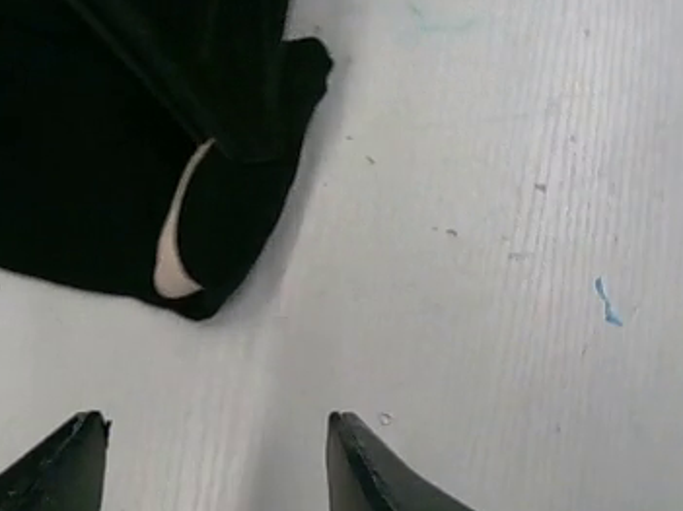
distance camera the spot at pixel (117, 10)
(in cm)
Somewhere near 18.8 centimetres.
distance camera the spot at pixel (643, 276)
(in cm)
Somewhere near 25.2 centimetres.
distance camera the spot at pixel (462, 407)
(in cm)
Somewhere near 24.8 centimetres.
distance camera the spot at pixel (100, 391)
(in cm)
Somewhere near 25.3 centimetres.
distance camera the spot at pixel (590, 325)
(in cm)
Somewhere near 25.0 centimetres.
